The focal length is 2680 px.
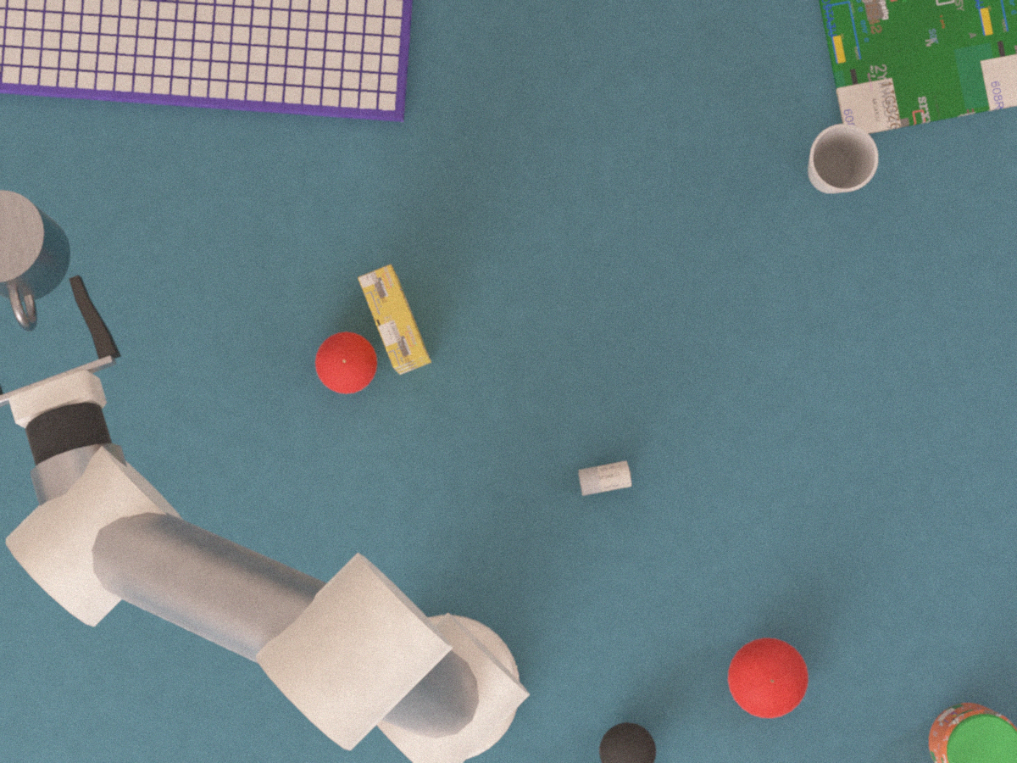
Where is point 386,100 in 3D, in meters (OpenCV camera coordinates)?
(-0.123, -0.283, 2.703)

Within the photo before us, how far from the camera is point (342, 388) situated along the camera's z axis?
104.95 inches

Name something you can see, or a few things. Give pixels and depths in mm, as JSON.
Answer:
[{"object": "battery", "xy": [604, 477], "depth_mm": 2680}, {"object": "ball", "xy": [627, 744], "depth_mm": 2640}]

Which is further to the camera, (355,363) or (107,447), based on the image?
(355,363)

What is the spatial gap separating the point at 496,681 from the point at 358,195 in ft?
1.748

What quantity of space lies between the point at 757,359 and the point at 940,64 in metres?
0.352

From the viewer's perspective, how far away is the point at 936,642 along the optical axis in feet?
8.858

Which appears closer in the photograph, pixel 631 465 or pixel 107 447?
pixel 107 447

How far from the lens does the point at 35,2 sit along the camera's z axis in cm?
270.6

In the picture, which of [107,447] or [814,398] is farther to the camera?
[814,398]

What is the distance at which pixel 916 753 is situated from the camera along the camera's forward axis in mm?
2696

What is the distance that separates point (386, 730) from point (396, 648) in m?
0.366

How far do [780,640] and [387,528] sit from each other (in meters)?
0.409

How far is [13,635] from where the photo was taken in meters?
2.699

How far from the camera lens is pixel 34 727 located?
269.6 centimetres

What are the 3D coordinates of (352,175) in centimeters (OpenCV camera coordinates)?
(-15.8, -20.9, 271.7)

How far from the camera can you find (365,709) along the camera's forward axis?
2.163 m

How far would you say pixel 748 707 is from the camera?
2.643 metres
